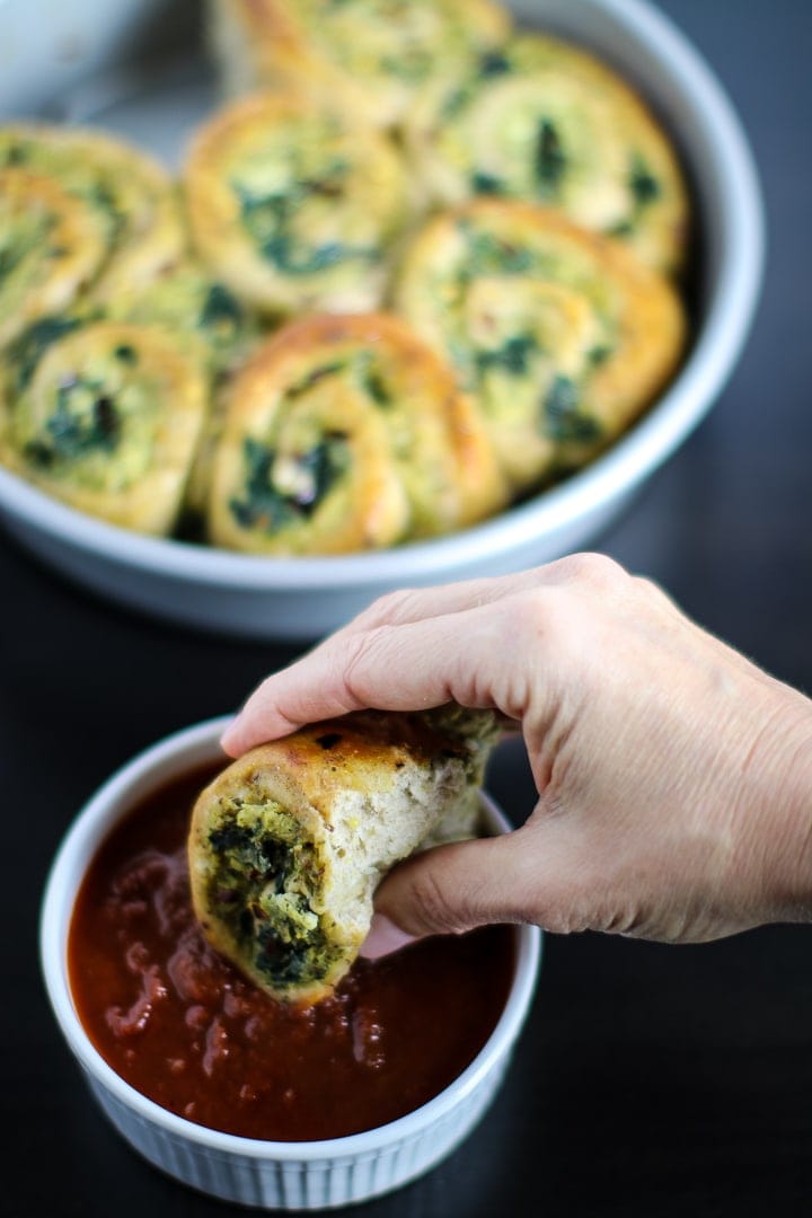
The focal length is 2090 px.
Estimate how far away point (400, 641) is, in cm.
37.3
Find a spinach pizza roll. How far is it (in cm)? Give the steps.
Pixel: (326, 836)
Endpoints: (212, 943), (490, 712)
Apparent size = sqrt((490 - 212)^2 + (943 - 712)^2) = 361 px
Physical size ≈ 6.6 cm
Distance = focal length * physical size / apparent size = 2090 * 6.6 / 361 = 38.2 cm
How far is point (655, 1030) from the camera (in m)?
0.46
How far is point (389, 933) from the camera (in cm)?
39.7
